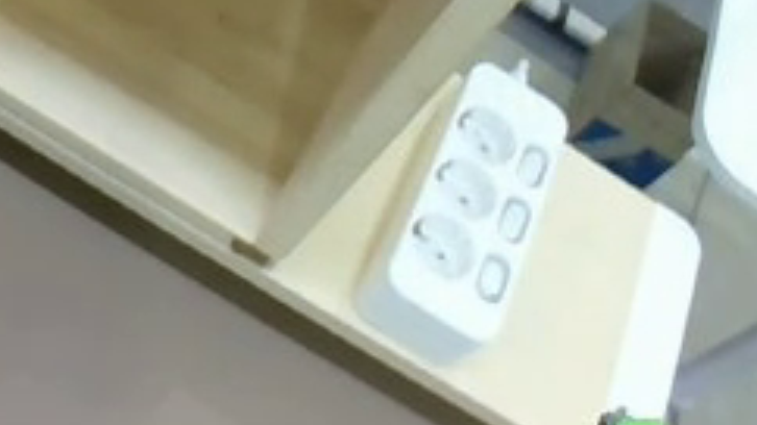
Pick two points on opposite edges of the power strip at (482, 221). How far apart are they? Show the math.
Physical size ≈ 6.9 cm
Opposite edges: (418, 189), (527, 244)
Size in pixels = √((527 − 418)² + (244 − 189)²) = 122 px
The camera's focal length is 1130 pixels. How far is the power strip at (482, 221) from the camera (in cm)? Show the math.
Depth = focal length × physical size ÷ size in pixels = 1130 × 6.9 ÷ 122 = 63.9 cm
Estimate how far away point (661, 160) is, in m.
2.076
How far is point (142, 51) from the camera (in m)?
0.608
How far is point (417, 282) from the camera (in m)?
0.566
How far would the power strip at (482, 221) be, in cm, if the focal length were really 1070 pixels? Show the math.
Depth = focal length × physical size ÷ size in pixels = 1070 × 6.9 ÷ 122 = 60.5 cm
